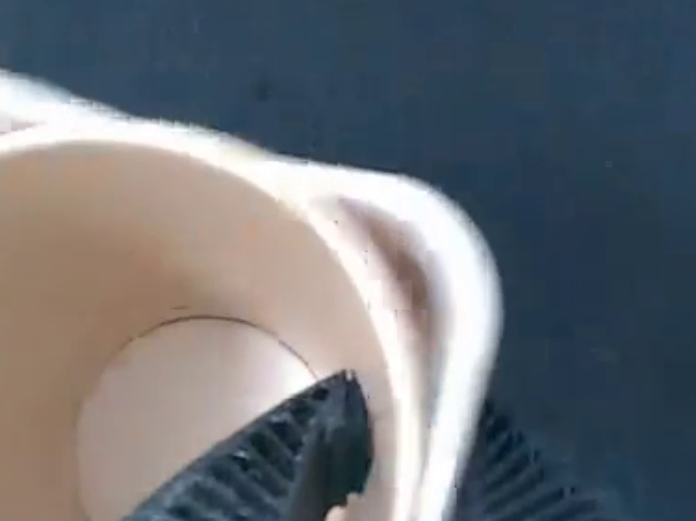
Q1. I'd like to know the distance between the spot at pixel <257, 39> and the spot at pixel <346, 10>.
A) 2.1 inches B) 1.2 inches
A1. B

Q2. Need depth of the spot at pixel <574, 375> from the camera.
A) 15.0 inches B) 6.6 inches C) 10.0 inches D) 4.4 inches
A2. C

Q3. How far from the camera would you say the spot at pixel <257, 39> is?
A) 2.7 inches B) 1.4 inches C) 10.7 inches D) 5.4 inches
A3. C

Q4. What is the distance between the camera and the spot at pixel <49, 95>?
A) 3.1 inches B) 1.7 inches C) 5.7 inches D) 10.5 inches
A4. D

